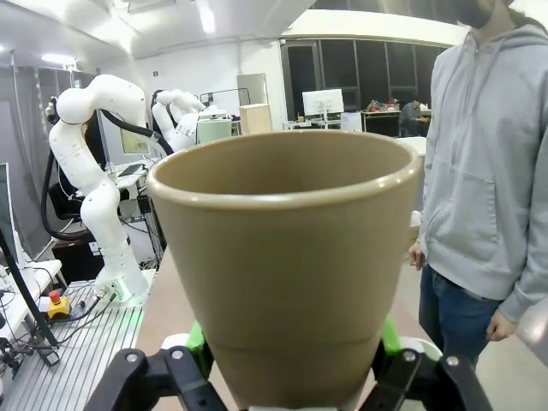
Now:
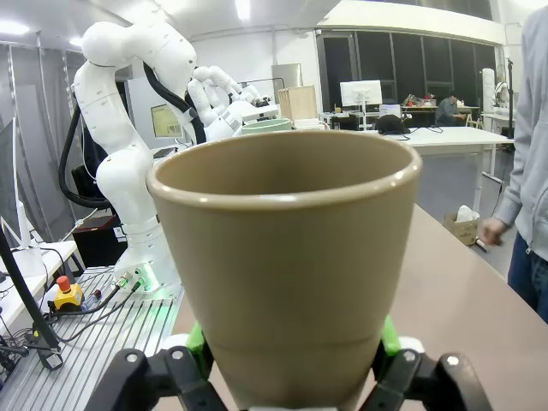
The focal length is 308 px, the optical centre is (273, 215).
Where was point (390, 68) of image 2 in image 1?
[353, 75]
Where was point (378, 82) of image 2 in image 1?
[339, 91]
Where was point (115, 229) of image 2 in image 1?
[90, 243]
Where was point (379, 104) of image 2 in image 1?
[341, 112]
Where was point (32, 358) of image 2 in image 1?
[34, 357]
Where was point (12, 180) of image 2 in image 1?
[8, 214]
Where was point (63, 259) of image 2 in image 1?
[52, 276]
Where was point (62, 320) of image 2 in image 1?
[55, 327]
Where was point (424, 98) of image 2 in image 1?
[387, 103]
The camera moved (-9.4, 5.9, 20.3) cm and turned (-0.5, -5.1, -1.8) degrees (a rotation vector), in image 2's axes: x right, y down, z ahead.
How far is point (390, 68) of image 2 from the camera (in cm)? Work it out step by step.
In image 1: (353, 75)
Lens distortion: too large to triangulate
Depth: about 570.5 cm
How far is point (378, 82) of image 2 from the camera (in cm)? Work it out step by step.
In image 1: (339, 91)
Lens distortion: too large to triangulate
Depth: about 452.6 cm
